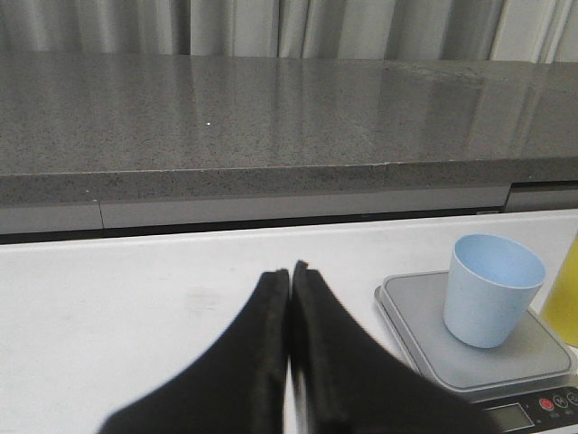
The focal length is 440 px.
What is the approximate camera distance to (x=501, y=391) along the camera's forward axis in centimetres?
37.2

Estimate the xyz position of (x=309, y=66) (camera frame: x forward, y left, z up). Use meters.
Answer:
(1.054, -0.046, 0.310)

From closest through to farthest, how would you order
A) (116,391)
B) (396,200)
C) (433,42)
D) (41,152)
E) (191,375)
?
(191,375) → (116,391) → (41,152) → (396,200) → (433,42)

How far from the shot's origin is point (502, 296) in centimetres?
35.2

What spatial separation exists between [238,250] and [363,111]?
36.5 cm

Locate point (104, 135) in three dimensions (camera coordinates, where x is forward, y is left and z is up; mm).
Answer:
(622, 259, 86)

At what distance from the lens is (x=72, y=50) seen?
3.436 ft

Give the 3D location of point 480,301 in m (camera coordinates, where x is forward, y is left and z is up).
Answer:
(0.366, -0.156, -0.086)

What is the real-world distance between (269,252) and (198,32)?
0.71 meters

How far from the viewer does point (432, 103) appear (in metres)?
0.85

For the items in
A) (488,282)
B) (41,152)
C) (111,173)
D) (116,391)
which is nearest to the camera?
(488,282)

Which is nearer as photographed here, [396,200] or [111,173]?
[111,173]

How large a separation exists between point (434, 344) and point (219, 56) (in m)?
0.89

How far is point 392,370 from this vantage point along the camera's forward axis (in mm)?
72

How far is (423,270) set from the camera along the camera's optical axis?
555 millimetres

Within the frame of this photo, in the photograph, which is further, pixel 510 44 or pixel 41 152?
pixel 510 44

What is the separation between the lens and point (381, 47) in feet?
3.84

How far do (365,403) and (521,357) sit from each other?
0.40 metres

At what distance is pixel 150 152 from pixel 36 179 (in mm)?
134

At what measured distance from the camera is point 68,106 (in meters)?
0.71

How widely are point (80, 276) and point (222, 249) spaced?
16.5 centimetres

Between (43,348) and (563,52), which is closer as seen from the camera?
(43,348)

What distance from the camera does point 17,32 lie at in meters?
0.99
